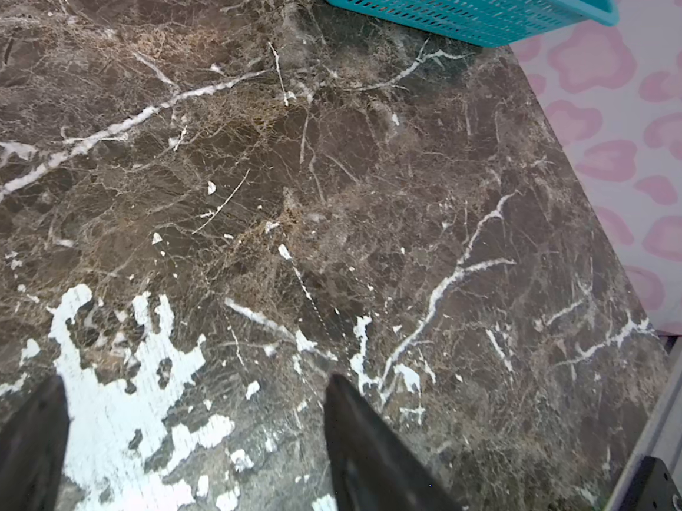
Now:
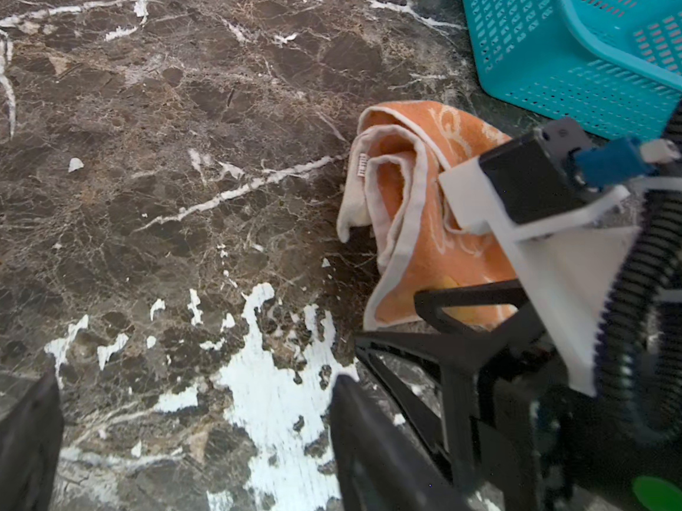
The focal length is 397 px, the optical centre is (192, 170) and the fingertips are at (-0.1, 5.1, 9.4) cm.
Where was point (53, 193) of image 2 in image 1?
out of view
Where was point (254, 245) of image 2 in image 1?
[59, 241]
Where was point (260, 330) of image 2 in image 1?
[75, 346]
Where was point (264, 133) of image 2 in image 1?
[62, 92]
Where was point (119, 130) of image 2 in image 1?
out of view
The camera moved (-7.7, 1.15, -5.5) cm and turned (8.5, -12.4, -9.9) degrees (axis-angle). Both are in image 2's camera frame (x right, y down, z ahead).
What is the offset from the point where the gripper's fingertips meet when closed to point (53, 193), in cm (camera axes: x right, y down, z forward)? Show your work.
Match in image 1: out of view, so can't triangulate
Depth by eye ≈ 25.2 cm
Right of the camera = (x - centre x) · depth / focal length = (53 - 192) · 25.2 / 397 = -8.8 cm
Down from the camera = (y - centre y) · depth / focal length = (193 - 170) · 25.2 / 397 = 1.5 cm
From the fingertips = (right, down, depth) - fingertips = (-8.8, 1.5, 25.2) - (-0.1, 5.1, 9.4) = (-8.7, -3.6, 15.8) cm
Is that point where the fingertips would close? no
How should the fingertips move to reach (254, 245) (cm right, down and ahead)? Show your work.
Match in image 1: (59, 241)
Lens distortion: small
Corrected for the turn = (59, 241) rotated by (-8.5, 12.4, 9.9) degrees = (131, 282)
Disparity in x = 131 - 254 = -123 px
Pixels from centre = 131 - 192 = -61 px
Depth = (focal length · move right - pixels from centre · move ahead) / disparity = (397 · (-7.7) - (-61) · (-5.5)) / (-123) = (-3056.9 - 335.5) / (-123) = -3392.4 / (-123) = 27.6 cm
Right of the camera ≈ 4.3 cm
Down from the camera ≈ 4.9 cm
From the fingertips = (right, down, depth) - fingertips = (4.3, 4.9, 27.6) - (-0.1, 5.1, 9.4) = (4.4, -0.2, 18.2) cm
Is that point where the fingertips would close? no
